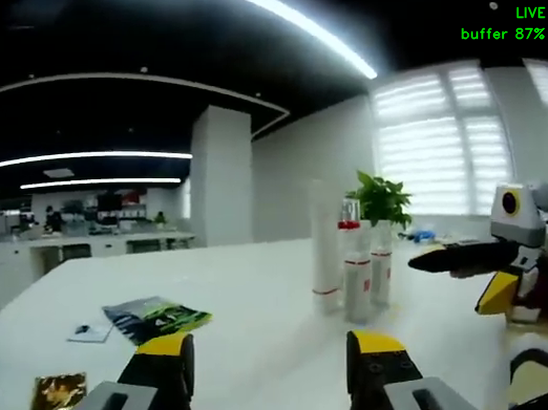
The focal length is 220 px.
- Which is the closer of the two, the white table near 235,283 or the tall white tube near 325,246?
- The tall white tube sits closer.
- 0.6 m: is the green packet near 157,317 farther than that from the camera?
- nope
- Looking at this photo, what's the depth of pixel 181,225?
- Close to 4.84 m.
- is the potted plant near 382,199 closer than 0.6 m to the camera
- nope
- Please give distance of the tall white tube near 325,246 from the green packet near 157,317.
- 0.26 m
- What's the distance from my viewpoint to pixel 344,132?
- It's about 2.77 m away.
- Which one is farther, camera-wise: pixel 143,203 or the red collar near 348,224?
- That's pixel 143,203.
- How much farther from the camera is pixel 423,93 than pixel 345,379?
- Roughly 1.78 m.
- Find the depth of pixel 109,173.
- 4.39 m or so.
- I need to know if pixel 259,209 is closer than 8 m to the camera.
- yep
